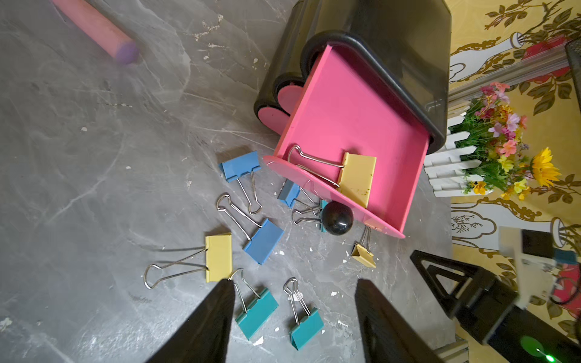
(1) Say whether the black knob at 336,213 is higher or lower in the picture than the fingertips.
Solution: higher
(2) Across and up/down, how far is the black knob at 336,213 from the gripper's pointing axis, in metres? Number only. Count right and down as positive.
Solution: 0.041, 0.025
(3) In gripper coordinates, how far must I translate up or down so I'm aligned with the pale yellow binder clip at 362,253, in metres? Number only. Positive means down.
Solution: 0.200
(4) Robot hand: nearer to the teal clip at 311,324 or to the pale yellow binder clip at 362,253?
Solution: teal clip
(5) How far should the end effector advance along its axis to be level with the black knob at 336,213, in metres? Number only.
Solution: 0.090
